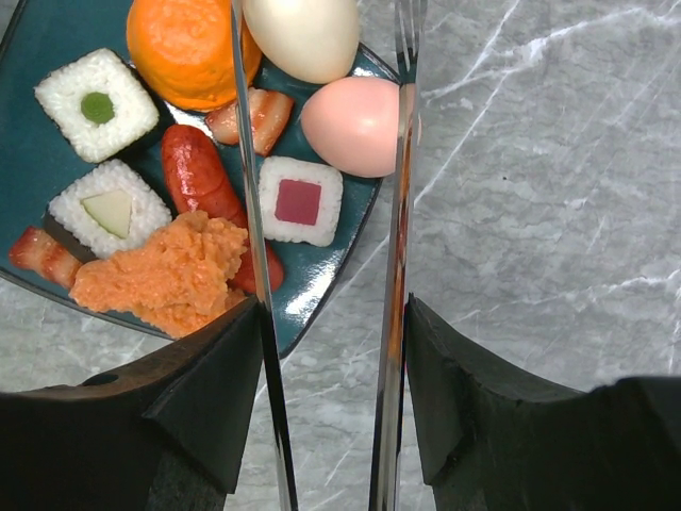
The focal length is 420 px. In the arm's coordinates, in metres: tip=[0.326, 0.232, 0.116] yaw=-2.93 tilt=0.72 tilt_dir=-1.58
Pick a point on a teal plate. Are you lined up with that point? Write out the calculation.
Teal plate: pixel (315, 272)
Where the gripper would land if lowered straight down: (310, 258)
Gap right in the image ≈ 0.002 m
Gap up in the image ≈ -0.008 m
Image right, in the arm's axes = (cos(yaw), sin(yaw)) = (cos(-2.93), sin(-2.93)) = (-0.978, -0.210)
Image up, in the arm's axes = (-sin(yaw), cos(yaw)) = (0.210, -0.978)
Move = gap right * image right + gap up * image up = 0.002 * (-0.978, -0.210) + (-0.008) * (0.210, -0.978) = (-0.004, 0.007) m
Goal = tip + move = (0.326, 0.232) + (-0.004, 0.007) = (0.322, 0.239) m
Length of the move = sqrt((-0.004)^2 + 0.007^2) = 0.008 m
Lined up (within 0.02 m)? 0.008 < 0.02, so yes
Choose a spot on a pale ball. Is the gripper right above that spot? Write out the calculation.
Pale ball: pixel (303, 32)
Where the gripper would land if lowered straight down: (310, 258)
Gap right in the image ≈ -0.005 m
Gap up in the image ≈ 0.106 m
Image right, in the arm's axes = (cos(yaw), sin(yaw)) = (cos(-2.93), sin(-2.93)) = (-0.978, -0.210)
Image up, in the arm's axes = (-sin(yaw), cos(yaw)) = (0.210, -0.978)
Move = gap right * image right + gap up * image up = -0.005 * (-0.978, -0.210) + 0.106 * (0.210, -0.978) = (0.027, -0.103) m
Goal = tip + move = (0.326, 0.232) + (0.027, -0.103) = (0.353, 0.129) m
Length of the move = sqrt(0.027^2 + (-0.103)^2) = 0.106 m
Lined up (within 0.02 m)? 0.106 >= 0.02, so no
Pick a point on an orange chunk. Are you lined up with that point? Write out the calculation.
Orange chunk: pixel (160, 272)
Where the gripper would land if lowered straight down: (310, 258)
Gap right in the image ≈ -0.067 m
Gap up in the image ≈ 0.007 m (measured in the arm's xy plane; from this camera angle, the point appears below the landing spot)
Image right, in the arm's axes = (cos(yaw), sin(yaw)) = (cos(-2.93), sin(-2.93)) = (-0.978, -0.210)
Image up, in the arm's axes = (-sin(yaw), cos(yaw)) = (0.210, -0.978)
Move = gap right * image right + gap up * image up = -0.067 * (-0.978, -0.210) + 0.007 * (0.210, -0.978) = (0.067, 0.007) m
Goal = tip + move = (0.326, 0.232) + (0.067, 0.007) = (0.393, 0.239) m
Length of the move = sqrt(0.067^2 + 0.007^2) = 0.067 m
Lined up (within 0.02 m)? 0.067 >= 0.02, so no
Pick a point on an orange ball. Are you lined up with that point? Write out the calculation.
Orange ball: pixel (181, 48)
Where the gripper would land if lowered straight down: (310, 258)
Gap right in the image ≈ -0.057 m
Gap up in the image ≈ 0.100 m
Image right, in the arm's axes = (cos(yaw), sin(yaw)) = (cos(-2.93), sin(-2.93)) = (-0.978, -0.210)
Image up, in the arm's axes = (-sin(yaw), cos(yaw)) = (0.210, -0.978)
Move = gap right * image right + gap up * image up = -0.057 * (-0.978, -0.210) + 0.100 * (0.210, -0.978) = (0.077, -0.086) m
Goal = tip + move = (0.326, 0.232) + (0.077, -0.086) = (0.403, 0.146) m
Length of the move = sqrt(0.077^2 + (-0.086)^2) = 0.115 m
Lined up (within 0.02 m)? 0.115 >= 0.02, so no
